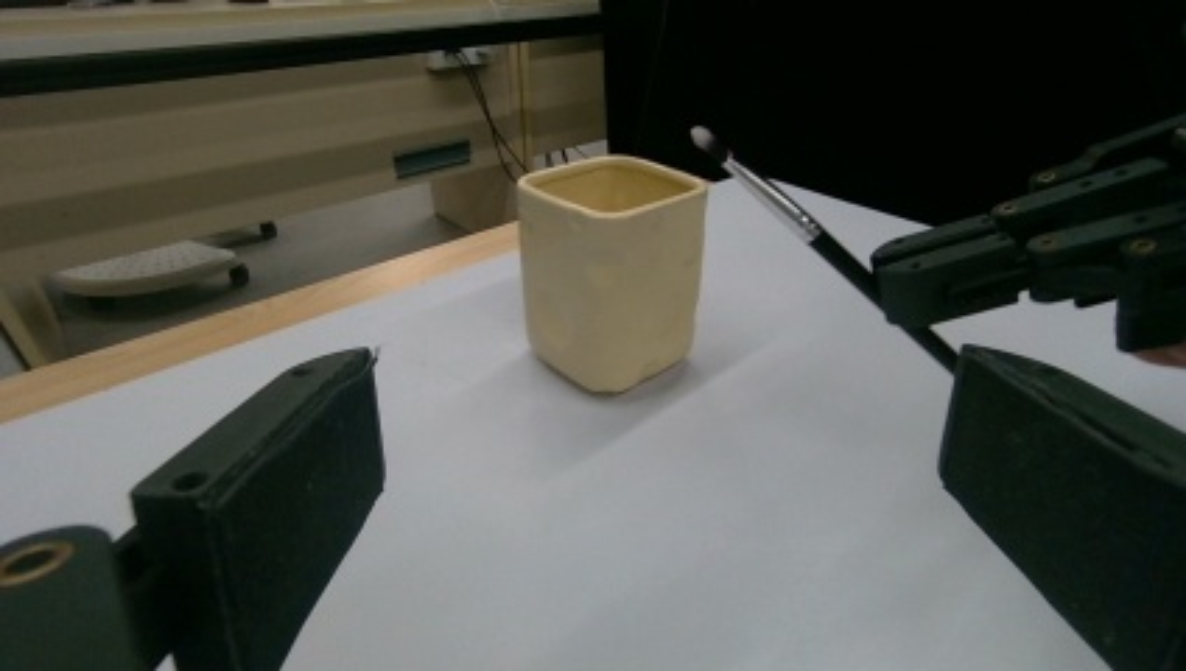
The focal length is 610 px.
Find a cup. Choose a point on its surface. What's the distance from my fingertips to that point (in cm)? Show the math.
Where the fingertips would meet: pixel (645, 376), depth ≈ 11.4 cm
Cup: pixel (611, 267), depth ≈ 29.0 cm
Ahead = object depth − fingertip depth = 29.0 − 11.4 = 17.6 cm
Right of the fingertips ≈ -0.1 cm
Down from the fingertips ≈ -4.0 cm
Straight-line distance = √(ahead² + right² + down²) = √(17.6² + (-0.1)² + (-4.0)²) = 18.0 cm
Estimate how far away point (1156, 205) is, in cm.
19.1
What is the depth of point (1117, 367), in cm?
35.9
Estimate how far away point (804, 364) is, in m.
0.37
